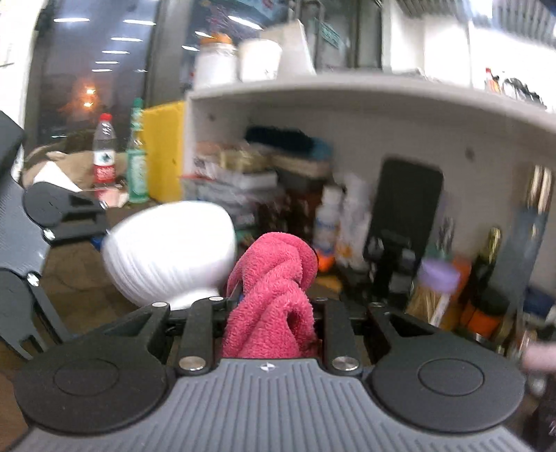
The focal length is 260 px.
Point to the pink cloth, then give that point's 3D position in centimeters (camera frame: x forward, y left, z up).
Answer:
[274,288], at (10.0, -0.2, -2.4)

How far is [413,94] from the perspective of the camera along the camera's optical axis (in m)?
0.178

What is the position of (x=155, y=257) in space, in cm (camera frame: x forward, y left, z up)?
(17.2, 8.2, -2.2)

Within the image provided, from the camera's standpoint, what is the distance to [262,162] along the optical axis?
382 millimetres

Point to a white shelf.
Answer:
(347,94)

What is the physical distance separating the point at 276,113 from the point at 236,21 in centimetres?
103.0

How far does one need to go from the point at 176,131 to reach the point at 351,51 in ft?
6.883

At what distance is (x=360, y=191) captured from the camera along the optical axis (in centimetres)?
33.6

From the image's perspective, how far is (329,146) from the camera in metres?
0.429

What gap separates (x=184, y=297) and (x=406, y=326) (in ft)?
0.538

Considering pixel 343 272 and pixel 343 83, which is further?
pixel 343 272

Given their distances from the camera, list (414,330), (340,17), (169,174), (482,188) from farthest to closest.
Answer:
1. (340,17)
2. (169,174)
3. (482,188)
4. (414,330)

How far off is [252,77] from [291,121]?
0.128 m

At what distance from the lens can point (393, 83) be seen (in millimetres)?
181

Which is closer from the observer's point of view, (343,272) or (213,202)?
(343,272)

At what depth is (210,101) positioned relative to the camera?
0.435 metres

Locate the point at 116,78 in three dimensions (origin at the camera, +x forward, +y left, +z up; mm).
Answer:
(777, 611, 595)

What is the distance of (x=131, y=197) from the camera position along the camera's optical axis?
522mm

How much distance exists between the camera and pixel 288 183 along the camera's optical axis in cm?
41.8
